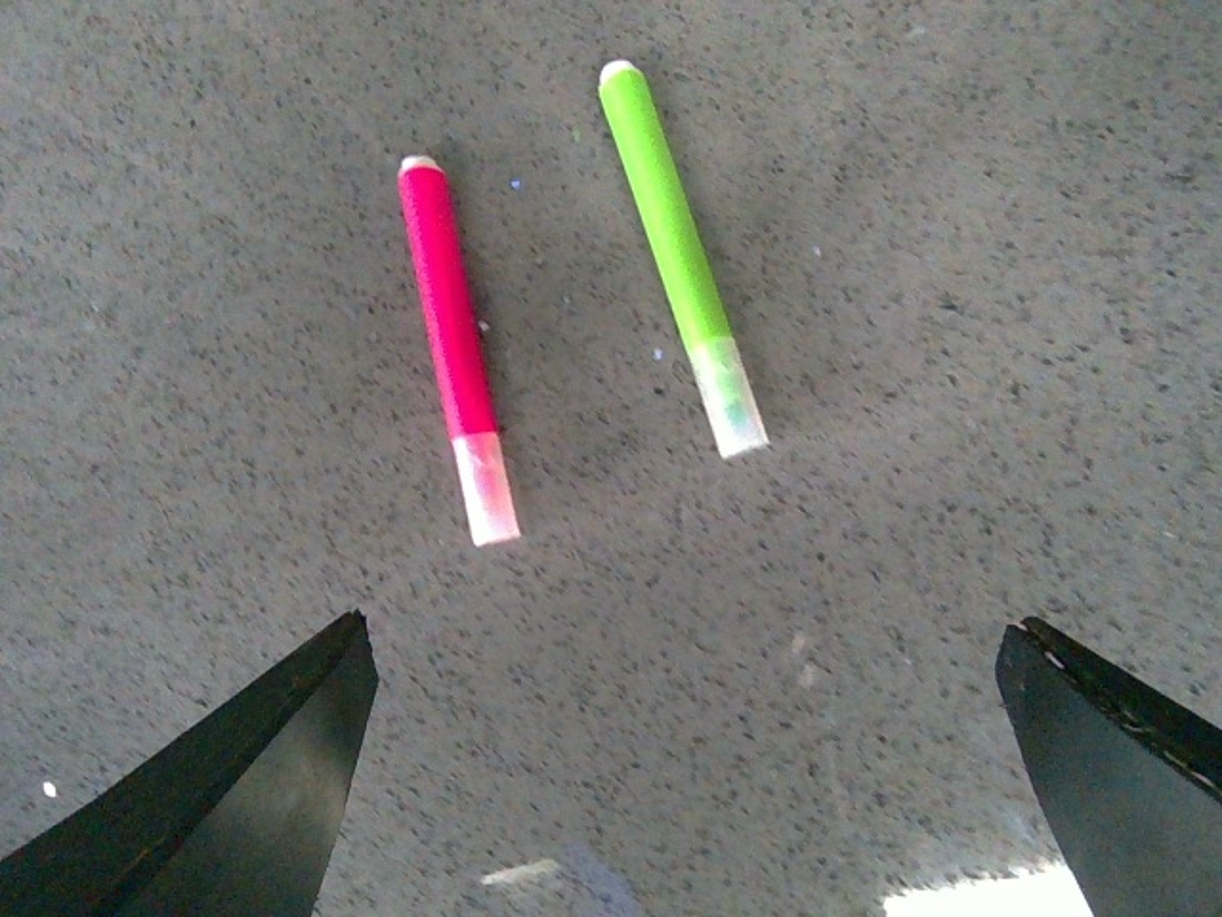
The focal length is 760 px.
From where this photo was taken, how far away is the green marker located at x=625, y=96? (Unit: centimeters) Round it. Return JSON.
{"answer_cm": 24}
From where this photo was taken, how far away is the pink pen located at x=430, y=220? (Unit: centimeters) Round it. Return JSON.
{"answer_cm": 25}
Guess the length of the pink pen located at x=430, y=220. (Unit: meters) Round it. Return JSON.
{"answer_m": 0.13}
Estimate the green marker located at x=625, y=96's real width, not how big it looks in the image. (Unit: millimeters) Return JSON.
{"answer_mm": 15}
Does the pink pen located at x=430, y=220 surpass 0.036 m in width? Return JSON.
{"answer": false}
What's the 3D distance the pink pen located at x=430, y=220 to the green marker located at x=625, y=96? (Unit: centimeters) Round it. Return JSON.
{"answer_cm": 7}
